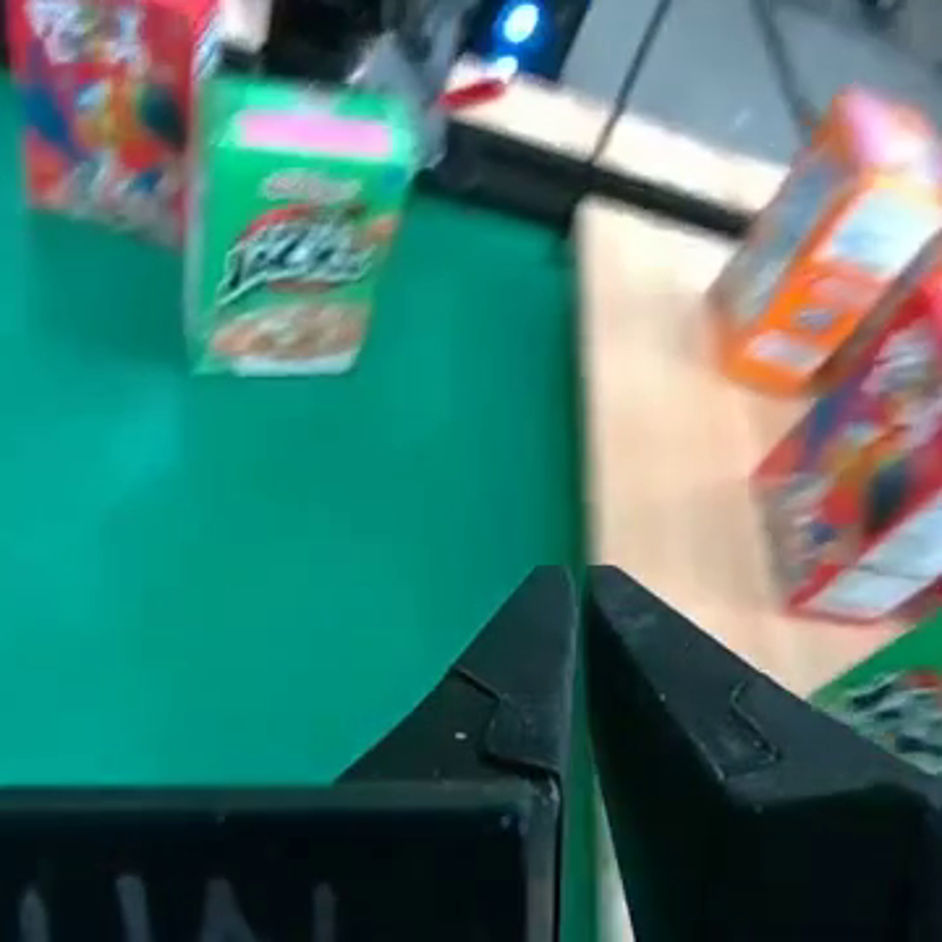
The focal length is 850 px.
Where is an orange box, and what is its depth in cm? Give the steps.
Pixel: (851, 218)
Opposite edges: (746, 380), (919, 115)
Apparent size = √((919 − 746)² + (380 − 115)²) = 316 px
True size ≈ 13.8 cm
Depth = focal length × true size / apparent size = 850 × 13.8 / 316 = 37.1 cm
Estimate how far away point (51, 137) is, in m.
0.371
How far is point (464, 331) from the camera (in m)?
0.447
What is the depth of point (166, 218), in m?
0.403
